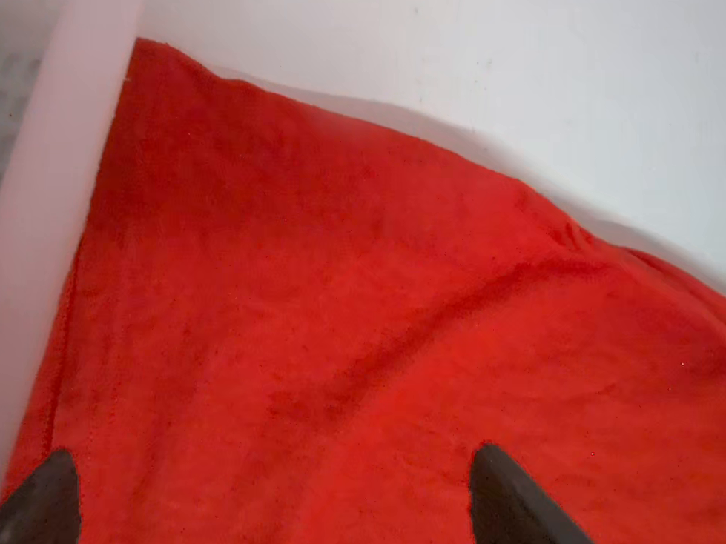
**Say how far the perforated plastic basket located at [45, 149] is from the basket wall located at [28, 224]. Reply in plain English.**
Just about 14 millimetres.

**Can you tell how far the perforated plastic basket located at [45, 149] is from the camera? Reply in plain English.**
The perforated plastic basket located at [45, 149] sits about 86 millimetres away.

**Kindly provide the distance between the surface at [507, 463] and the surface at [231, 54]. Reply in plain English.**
About 181 millimetres, straight-line.

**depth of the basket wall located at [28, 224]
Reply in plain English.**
Approximately 85 millimetres.

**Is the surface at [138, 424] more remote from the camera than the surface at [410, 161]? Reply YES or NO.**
NO.

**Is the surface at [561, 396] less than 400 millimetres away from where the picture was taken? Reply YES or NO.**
YES.

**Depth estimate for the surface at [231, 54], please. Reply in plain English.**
Roughly 205 millimetres from the viewpoint.

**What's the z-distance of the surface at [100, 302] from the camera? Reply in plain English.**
It's about 180 millimetres away.

